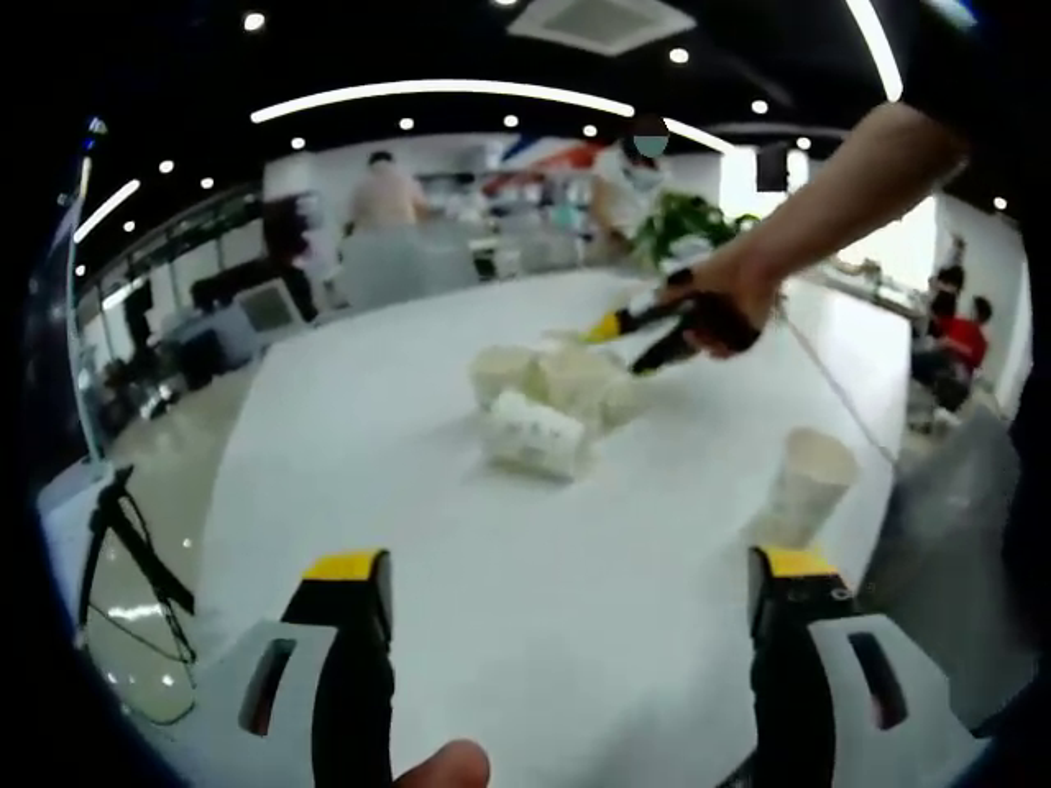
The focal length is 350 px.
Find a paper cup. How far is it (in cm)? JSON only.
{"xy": [527, 435], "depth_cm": 31.3}
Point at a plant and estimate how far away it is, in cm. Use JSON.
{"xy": [683, 214], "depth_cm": 70.7}
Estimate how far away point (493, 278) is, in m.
2.737
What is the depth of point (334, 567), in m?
0.084
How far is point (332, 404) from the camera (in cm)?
46.1
